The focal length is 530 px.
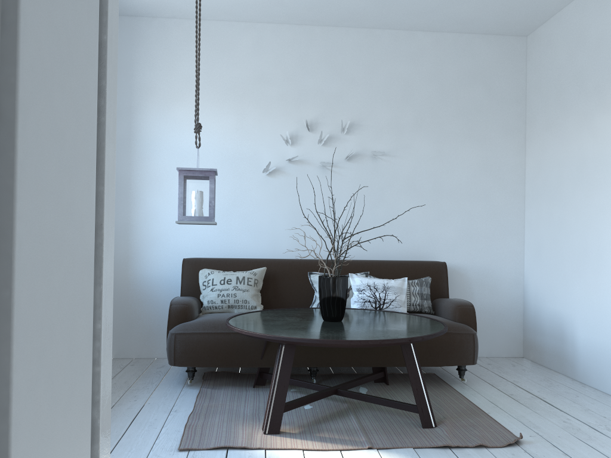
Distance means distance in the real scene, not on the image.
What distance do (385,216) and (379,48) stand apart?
144 cm

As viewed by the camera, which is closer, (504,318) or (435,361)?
(435,361)

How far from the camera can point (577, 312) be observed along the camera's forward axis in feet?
12.6

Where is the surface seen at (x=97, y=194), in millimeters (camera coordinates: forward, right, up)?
(692, -272, 58)

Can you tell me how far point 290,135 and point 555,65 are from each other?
7.15ft

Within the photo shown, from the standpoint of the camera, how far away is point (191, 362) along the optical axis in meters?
3.42

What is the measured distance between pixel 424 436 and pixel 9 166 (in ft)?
8.48

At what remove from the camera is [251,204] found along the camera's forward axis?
442 cm

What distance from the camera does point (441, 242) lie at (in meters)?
4.56

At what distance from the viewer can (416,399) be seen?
9.18 feet

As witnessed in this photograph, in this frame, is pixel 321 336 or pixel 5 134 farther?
pixel 321 336

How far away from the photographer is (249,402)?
3.13m

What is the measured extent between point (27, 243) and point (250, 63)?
4243mm

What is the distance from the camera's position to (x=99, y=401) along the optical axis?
69 centimetres

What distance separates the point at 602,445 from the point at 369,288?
1.79 m

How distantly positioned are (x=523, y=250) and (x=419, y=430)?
2464mm

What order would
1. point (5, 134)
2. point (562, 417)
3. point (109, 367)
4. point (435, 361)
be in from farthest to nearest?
point (435, 361)
point (562, 417)
point (109, 367)
point (5, 134)

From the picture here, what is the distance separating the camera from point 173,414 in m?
2.94

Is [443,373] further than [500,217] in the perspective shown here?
No

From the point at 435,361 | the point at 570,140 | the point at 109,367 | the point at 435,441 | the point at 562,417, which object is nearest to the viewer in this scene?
the point at 109,367

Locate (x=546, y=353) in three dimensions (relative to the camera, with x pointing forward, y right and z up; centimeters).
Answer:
(425, 193, -93)

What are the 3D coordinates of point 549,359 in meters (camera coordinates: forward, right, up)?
(4.20, 1.94, -0.96)

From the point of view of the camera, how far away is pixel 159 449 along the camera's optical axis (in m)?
2.44
